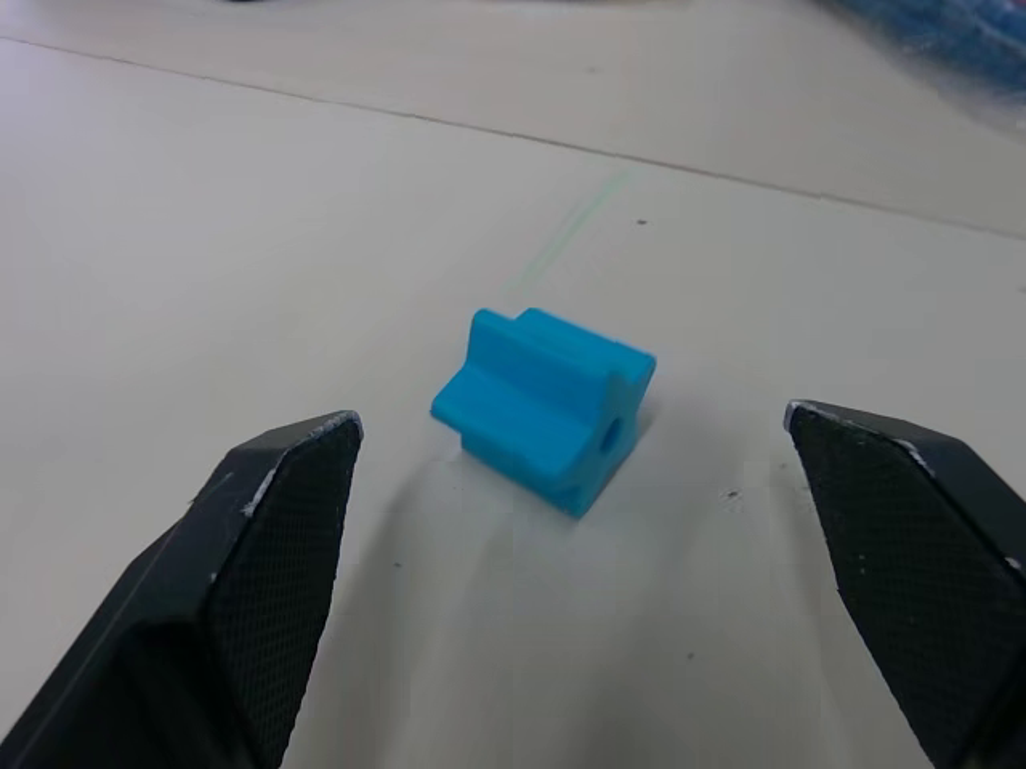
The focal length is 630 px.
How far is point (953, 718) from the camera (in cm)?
6.5
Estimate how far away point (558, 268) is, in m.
0.175
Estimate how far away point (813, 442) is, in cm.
9.7
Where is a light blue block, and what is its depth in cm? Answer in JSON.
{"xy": [545, 409], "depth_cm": 11.0}
